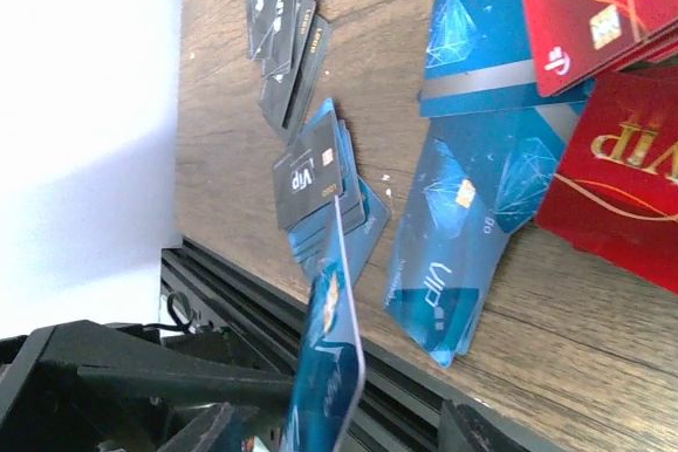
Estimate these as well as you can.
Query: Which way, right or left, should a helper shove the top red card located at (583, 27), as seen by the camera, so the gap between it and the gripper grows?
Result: right
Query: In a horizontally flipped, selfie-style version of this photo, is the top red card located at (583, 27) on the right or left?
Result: left
